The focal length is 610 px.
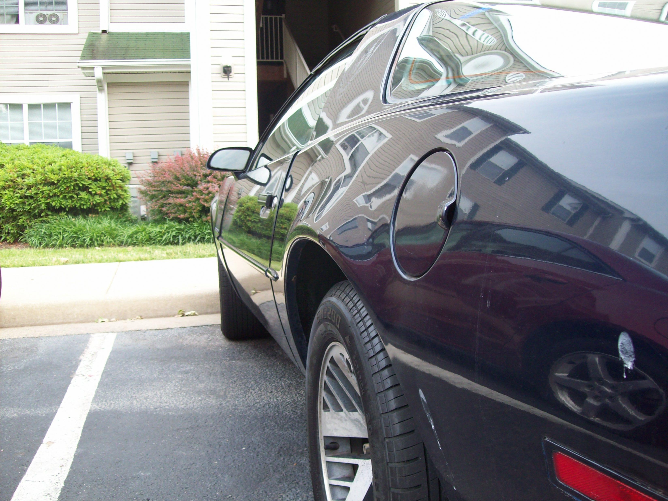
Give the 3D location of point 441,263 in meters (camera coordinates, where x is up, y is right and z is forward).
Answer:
(-0.03, 0.21, 1.20)

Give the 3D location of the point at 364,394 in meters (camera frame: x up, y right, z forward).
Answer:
(-0.35, 0.07, 1.47)

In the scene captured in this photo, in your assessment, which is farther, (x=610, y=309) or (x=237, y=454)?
(x=237, y=454)

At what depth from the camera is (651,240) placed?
2.78 feet

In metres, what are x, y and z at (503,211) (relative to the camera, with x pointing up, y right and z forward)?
(0.07, 0.30, 1.08)

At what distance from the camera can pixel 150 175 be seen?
9.84m

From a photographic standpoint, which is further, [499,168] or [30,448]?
[30,448]

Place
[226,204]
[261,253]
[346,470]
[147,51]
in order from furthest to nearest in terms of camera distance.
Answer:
[147,51] → [226,204] → [261,253] → [346,470]

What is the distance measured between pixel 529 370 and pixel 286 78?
1378cm

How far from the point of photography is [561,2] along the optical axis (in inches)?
102

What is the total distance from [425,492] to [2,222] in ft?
31.5

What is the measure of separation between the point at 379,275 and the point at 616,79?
0.64m

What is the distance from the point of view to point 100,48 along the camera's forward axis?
1204 centimetres

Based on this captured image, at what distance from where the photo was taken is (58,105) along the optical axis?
1288cm

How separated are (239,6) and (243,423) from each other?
28.7ft

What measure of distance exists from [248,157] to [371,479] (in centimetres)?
232

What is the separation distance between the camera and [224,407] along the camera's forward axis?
326cm

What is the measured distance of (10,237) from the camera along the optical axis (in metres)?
9.33

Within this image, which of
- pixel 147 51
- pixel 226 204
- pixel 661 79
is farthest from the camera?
pixel 147 51

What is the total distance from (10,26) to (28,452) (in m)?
12.4

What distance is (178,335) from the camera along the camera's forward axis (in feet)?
15.2

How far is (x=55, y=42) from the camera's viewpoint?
41.3ft

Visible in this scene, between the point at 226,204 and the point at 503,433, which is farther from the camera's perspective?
the point at 226,204
